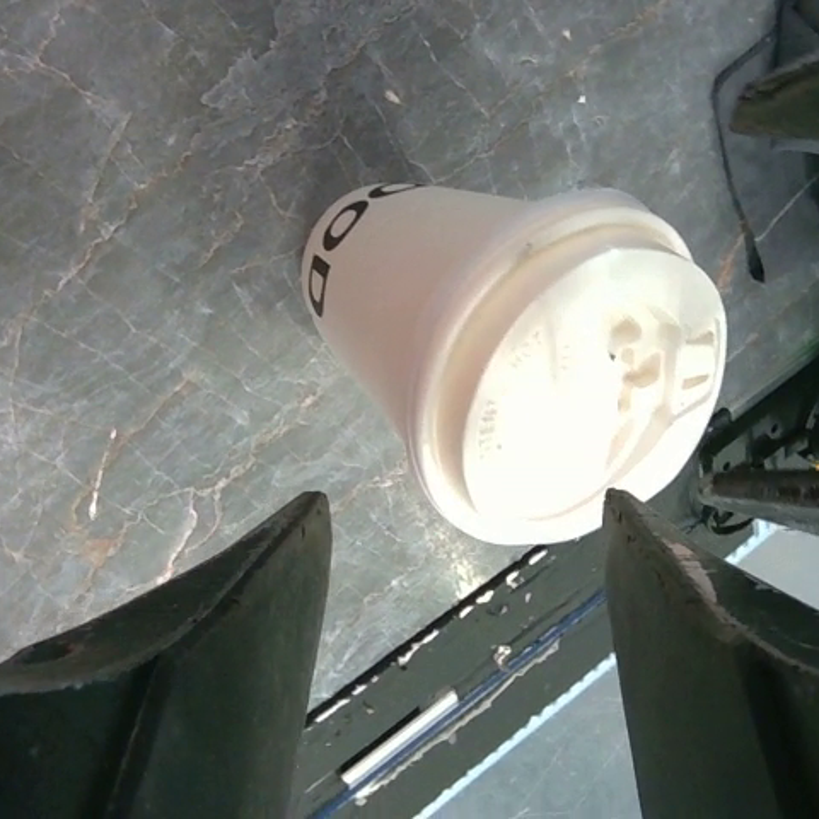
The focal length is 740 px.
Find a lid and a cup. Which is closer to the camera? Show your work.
Lid: pixel (603, 367), depth ≈ 17.1 cm
Cup: pixel (517, 316), depth ≈ 15.0 cm
Compare the depths: 15.0 < 17.1
Answer: cup
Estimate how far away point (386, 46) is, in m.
0.23
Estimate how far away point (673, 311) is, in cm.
17.3
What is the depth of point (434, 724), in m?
0.39
